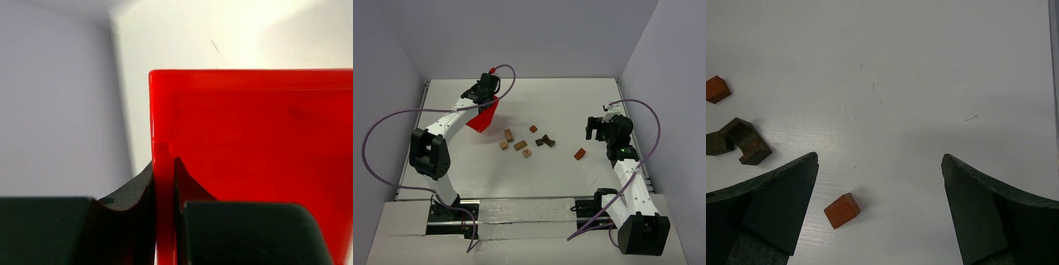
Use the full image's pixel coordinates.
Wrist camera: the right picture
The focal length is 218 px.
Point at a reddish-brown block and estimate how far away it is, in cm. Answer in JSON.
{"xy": [841, 209], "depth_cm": 26.1}
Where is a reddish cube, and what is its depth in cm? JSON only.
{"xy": [717, 89], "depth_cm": 31.2}
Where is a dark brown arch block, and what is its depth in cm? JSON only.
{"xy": [745, 142], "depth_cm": 29.5}
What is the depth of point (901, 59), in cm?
33.0
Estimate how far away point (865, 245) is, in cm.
27.9
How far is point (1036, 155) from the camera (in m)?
0.297
